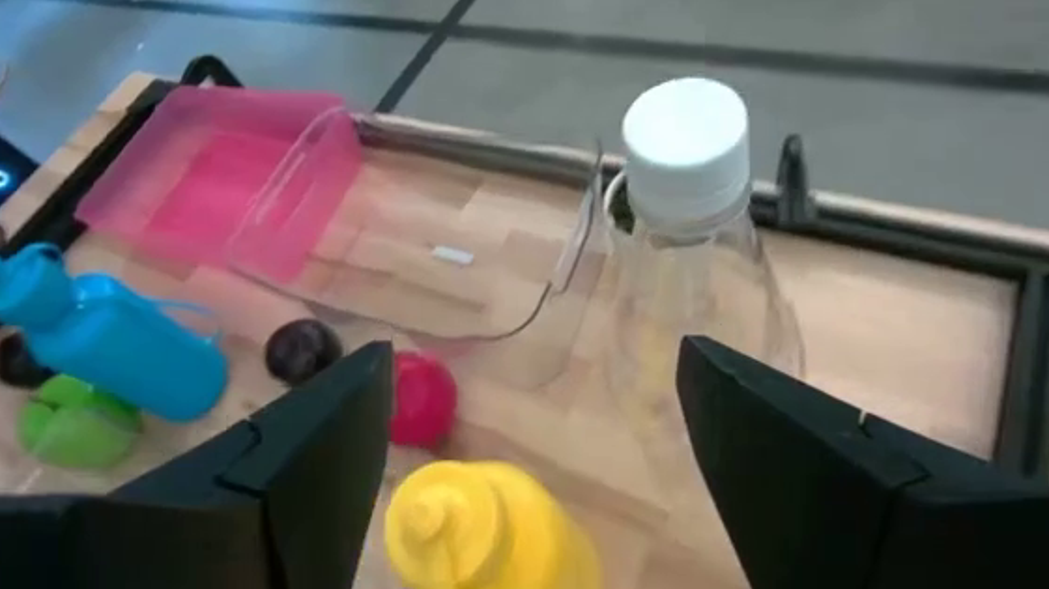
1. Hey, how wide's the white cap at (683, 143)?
2.7 cm
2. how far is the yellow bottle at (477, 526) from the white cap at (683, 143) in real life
15.5 cm
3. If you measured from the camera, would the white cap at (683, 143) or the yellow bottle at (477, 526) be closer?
The white cap
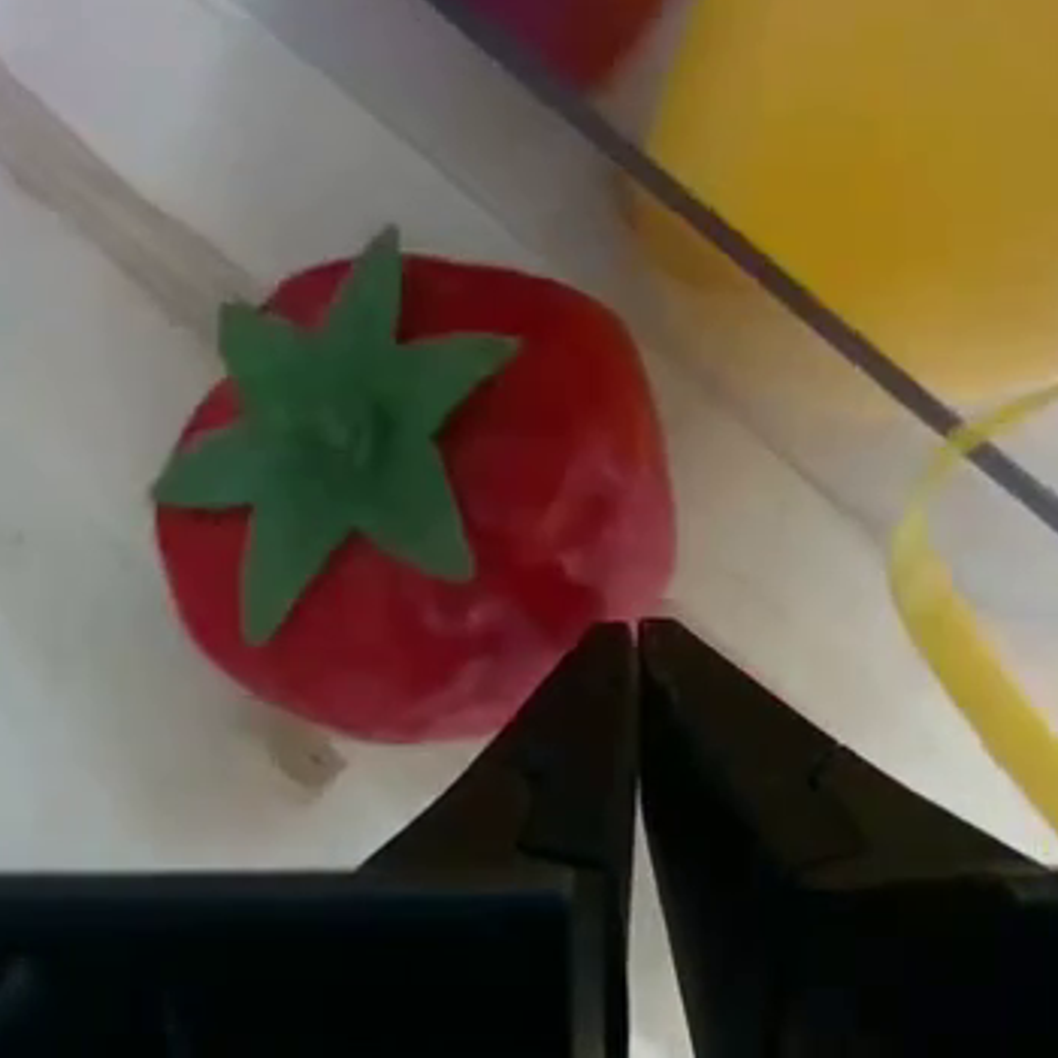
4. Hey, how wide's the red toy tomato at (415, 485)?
6.1 cm
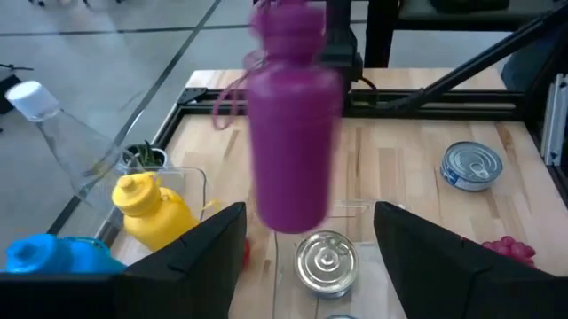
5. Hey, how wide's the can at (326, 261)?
8.3 cm
